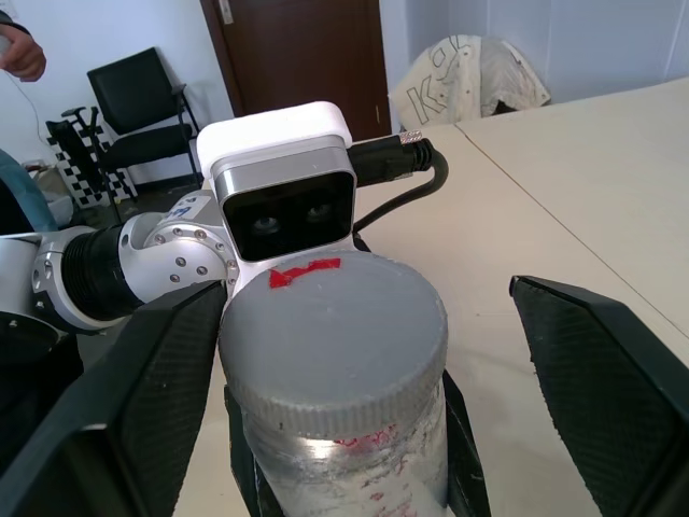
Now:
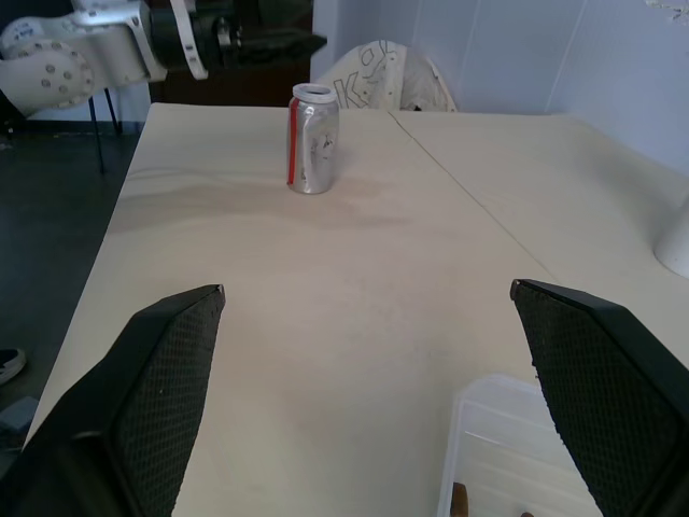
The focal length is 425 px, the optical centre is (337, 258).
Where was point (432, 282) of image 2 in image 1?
[508, 377]
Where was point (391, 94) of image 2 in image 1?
[469, 92]
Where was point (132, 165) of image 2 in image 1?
hidden
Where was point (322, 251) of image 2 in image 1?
hidden
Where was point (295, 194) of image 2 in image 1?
hidden
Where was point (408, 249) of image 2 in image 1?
[476, 325]
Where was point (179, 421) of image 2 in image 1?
on the gripper
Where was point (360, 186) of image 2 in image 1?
[418, 237]
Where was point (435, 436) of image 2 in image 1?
out of view
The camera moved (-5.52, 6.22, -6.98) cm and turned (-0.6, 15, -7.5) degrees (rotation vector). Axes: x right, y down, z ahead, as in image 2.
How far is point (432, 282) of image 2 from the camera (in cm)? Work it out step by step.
Same point in image 1: (508, 377)
Lens distortion: small
Corrected for the turn = (508, 377) rotated by (0.6, -15, 7.5) degrees = (373, 378)
Shift in y = 378 - 282 = 96 px
Pixels from centre = 378 - 258 = 120 px
Depth = (focal length * move down - pixels from centre * move ahead) / shift = (425 * 6.22 - 120 * (-6.98)) / 96 = (2643.5 - (-837.6)) / 96 = 3481.1 / 96 = 36.3 cm
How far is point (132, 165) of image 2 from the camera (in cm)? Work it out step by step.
Same point in image 1: hidden, so can't triangulate
Depth by eye: about 48.8 cm
